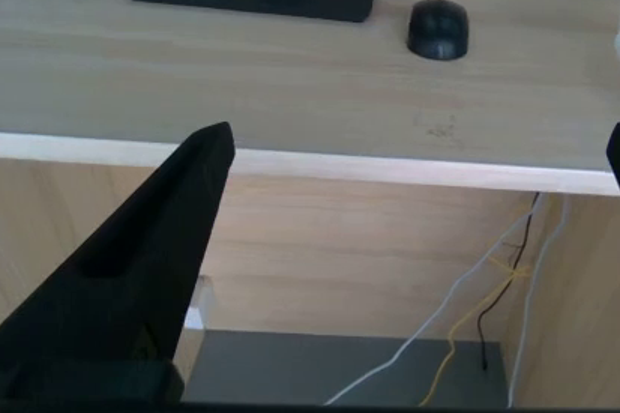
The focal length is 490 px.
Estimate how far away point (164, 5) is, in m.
0.46
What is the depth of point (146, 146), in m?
0.30
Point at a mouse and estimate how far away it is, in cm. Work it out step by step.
Pixel: (437, 42)
Edge pixels: (409, 29), (467, 29)
Size in pixels = 467 - 409 = 58 px
Physical size ≈ 5.1 cm
Distance = focal length * physical size / size in pixels = 490 * 5.1 / 58 = 43.1 cm
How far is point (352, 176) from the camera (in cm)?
30.3
